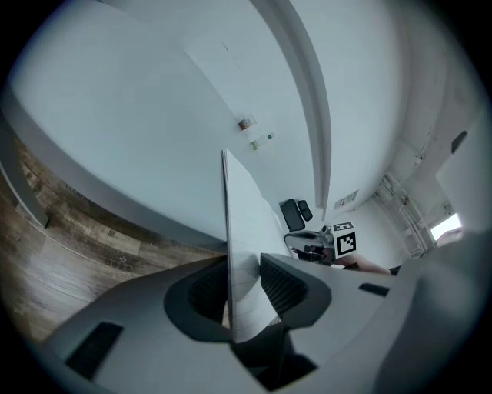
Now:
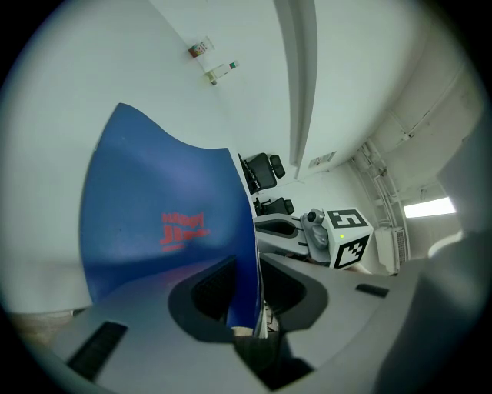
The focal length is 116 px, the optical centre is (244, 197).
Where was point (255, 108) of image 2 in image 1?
[285, 164]
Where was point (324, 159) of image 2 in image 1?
[349, 199]
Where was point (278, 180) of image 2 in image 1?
[306, 223]
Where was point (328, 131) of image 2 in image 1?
[347, 174]
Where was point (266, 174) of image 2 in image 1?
[295, 217]
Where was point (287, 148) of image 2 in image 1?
[313, 193]
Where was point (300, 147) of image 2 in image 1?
[325, 191]
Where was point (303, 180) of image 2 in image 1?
[330, 221]
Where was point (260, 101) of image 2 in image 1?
[289, 159]
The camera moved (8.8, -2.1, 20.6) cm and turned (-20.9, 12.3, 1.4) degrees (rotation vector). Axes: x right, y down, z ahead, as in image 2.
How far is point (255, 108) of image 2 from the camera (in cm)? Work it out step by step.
In image 1: (285, 164)
Lens distortion: too large to triangulate
Estimated depth ≈ 88.2 cm
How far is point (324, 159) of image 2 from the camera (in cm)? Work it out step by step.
In image 1: (349, 199)
Lens distortion: too large to triangulate
Estimated depth ≈ 194.1 cm
